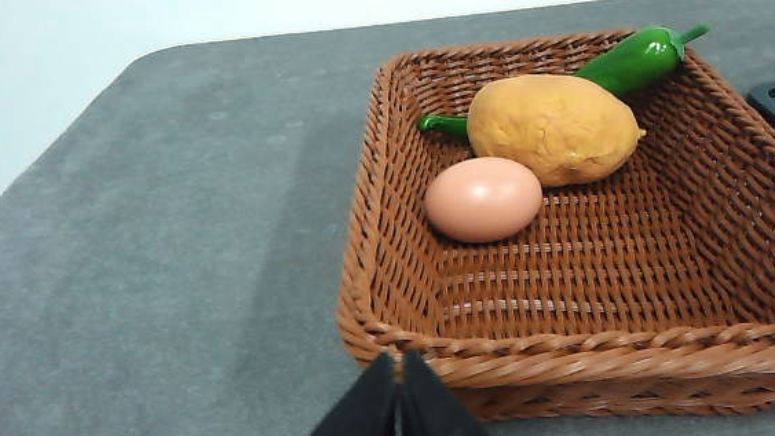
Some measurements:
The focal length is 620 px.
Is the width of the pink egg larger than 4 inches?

no

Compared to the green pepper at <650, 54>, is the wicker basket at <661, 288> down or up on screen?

down

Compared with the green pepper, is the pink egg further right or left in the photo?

left

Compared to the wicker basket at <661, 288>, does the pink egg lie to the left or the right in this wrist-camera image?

left

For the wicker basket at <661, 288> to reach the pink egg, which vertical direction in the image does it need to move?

up

